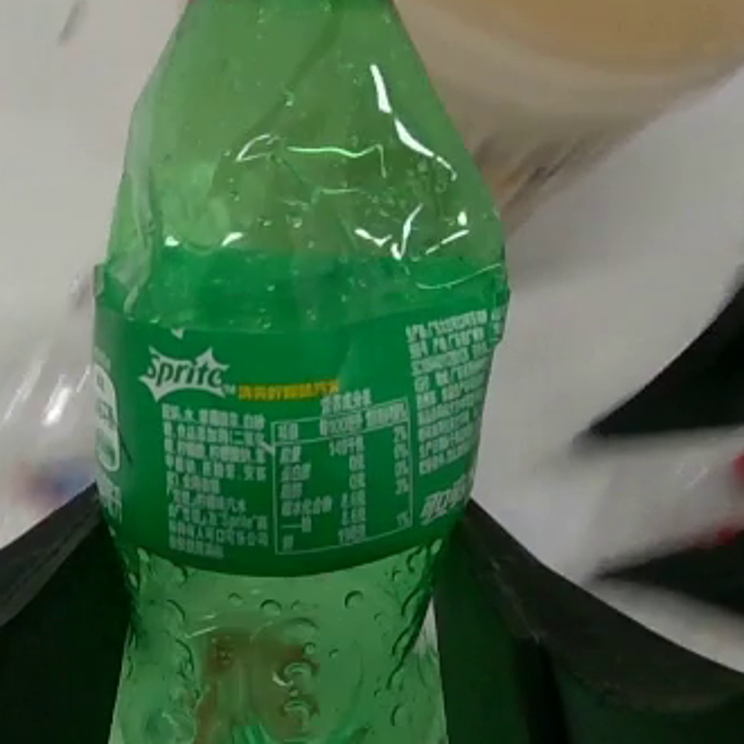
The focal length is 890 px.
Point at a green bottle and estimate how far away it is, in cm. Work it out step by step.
Pixel: (287, 470)
Edge pixels: (92, 352), (483, 405)
Apparent size = √((483 - 92)² + (405 - 352)²) = 395 px
Real size ≈ 5.2 cm
Depth = focal length · real size / apparent size = 890 · 5.2 / 395 = 11.7 cm
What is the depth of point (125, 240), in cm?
11.2
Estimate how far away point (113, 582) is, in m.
0.128
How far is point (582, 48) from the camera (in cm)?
28.3
